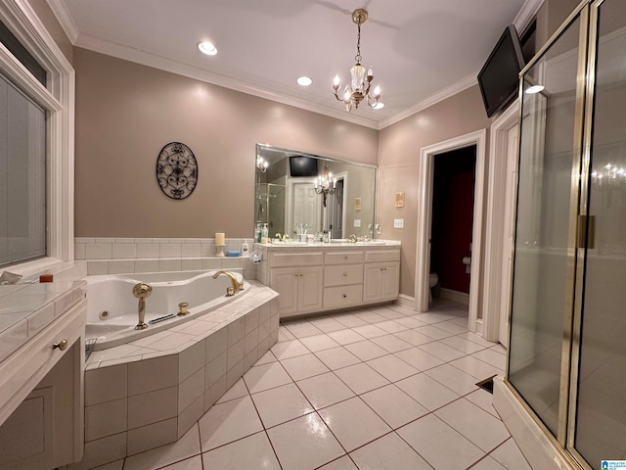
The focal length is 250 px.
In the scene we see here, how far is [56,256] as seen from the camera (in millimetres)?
2121

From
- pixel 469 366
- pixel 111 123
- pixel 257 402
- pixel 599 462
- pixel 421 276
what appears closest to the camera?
pixel 599 462

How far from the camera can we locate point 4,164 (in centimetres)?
163

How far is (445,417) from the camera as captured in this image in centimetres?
145

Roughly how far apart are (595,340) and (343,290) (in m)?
2.20

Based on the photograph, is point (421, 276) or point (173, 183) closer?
point (173, 183)

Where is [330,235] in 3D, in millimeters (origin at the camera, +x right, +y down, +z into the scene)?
(242, 7, 3582)

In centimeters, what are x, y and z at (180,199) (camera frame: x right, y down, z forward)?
(-141, -38, 269)

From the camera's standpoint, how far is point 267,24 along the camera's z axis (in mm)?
2090

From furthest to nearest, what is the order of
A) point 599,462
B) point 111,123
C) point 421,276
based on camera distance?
point 421,276
point 111,123
point 599,462

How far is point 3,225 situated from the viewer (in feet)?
5.33

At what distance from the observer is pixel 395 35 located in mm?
2156

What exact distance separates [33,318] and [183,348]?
2.41ft

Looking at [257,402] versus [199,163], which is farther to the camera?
[199,163]

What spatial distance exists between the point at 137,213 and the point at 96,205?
324 millimetres

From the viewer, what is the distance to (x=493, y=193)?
247 centimetres

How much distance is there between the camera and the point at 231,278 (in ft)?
7.10

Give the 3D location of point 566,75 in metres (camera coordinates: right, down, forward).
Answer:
(1.23, -0.77, 1.23)

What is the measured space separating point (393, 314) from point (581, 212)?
7.84 ft

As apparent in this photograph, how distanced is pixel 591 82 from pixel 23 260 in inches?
132

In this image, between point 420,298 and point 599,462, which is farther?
point 420,298

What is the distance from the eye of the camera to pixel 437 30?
6.88ft

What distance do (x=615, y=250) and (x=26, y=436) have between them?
233 cm
